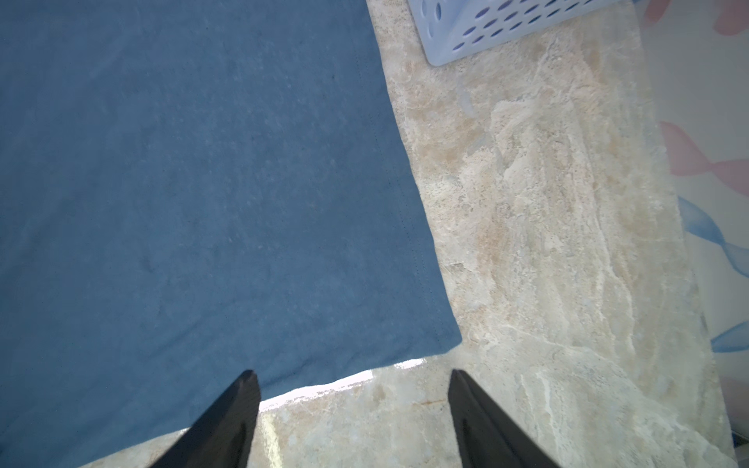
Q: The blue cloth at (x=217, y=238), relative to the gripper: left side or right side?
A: Left.
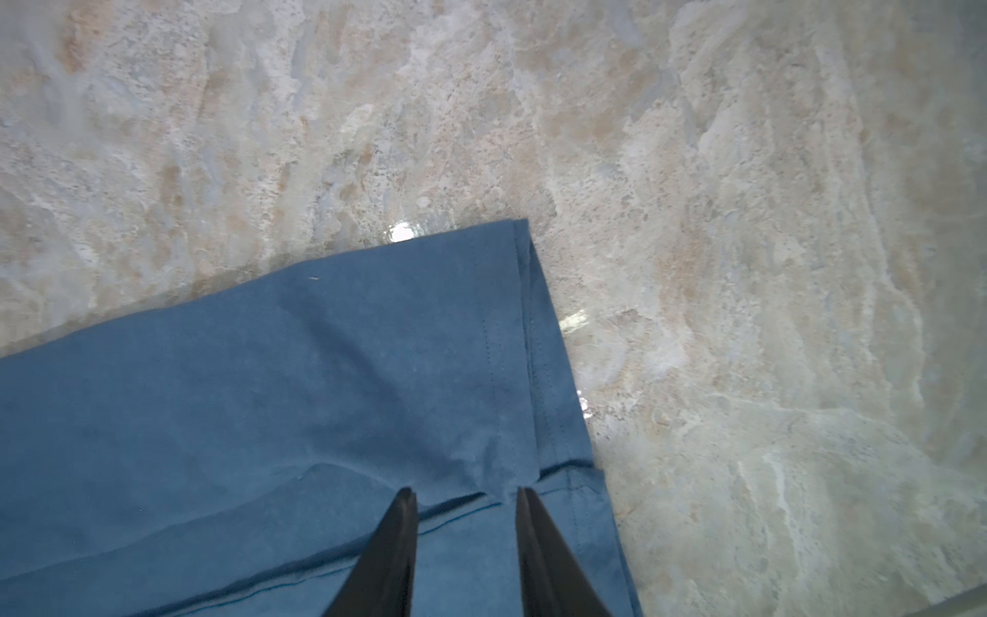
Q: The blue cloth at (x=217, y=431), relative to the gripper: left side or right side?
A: Left.
